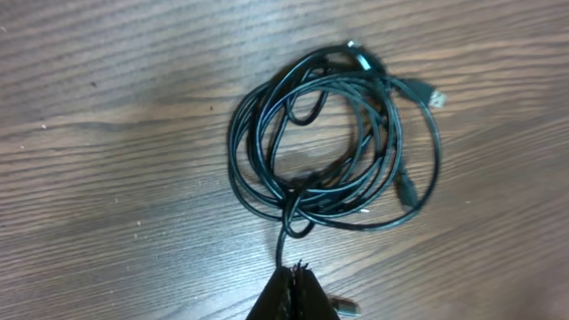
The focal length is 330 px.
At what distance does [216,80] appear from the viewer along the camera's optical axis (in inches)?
9.02

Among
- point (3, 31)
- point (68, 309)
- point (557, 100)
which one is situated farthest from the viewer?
point (557, 100)

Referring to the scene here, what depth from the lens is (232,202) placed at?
0.26 metres

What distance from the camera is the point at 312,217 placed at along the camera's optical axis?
24.0cm

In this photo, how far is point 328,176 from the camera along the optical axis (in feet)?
0.85

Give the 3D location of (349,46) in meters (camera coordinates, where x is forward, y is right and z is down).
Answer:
(0.227, 0.045, -0.079)

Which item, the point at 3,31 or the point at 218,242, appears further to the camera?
the point at 218,242

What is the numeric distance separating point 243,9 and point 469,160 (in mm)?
230

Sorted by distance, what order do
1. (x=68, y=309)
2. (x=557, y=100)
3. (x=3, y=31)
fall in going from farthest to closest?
(x=557, y=100), (x=68, y=309), (x=3, y=31)

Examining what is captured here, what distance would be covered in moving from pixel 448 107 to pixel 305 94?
126 millimetres

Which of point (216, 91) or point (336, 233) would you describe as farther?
point (336, 233)

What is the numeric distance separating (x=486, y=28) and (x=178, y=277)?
1.047 ft

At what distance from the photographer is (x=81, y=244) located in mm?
241

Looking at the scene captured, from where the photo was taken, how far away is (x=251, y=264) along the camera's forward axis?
0.894ft

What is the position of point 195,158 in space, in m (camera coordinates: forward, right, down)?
(0.240, -0.064, -0.001)

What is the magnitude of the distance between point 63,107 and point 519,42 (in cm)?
35.0

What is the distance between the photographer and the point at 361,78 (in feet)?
0.75

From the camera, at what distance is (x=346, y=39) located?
0.785 ft

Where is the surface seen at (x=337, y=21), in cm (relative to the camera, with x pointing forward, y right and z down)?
(23.5, 3.8, -9.9)

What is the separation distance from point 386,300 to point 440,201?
110 millimetres

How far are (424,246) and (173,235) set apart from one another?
0.744 feet

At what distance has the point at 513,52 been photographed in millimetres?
269
